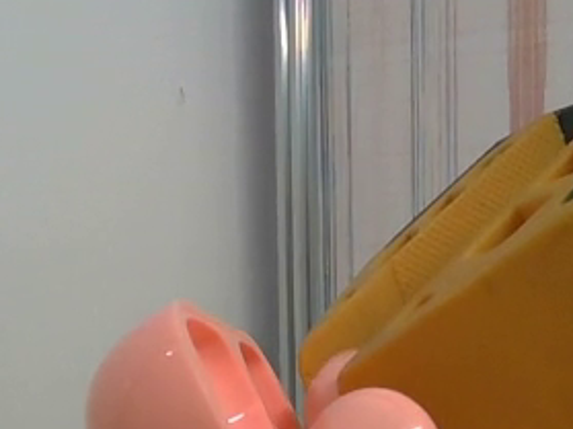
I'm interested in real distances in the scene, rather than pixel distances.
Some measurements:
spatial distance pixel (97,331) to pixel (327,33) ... 40 cm.
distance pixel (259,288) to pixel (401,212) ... 20 cm.
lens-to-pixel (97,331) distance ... 75 cm.
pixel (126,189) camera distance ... 78 cm.
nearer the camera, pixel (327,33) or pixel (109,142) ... Pixel (109,142).
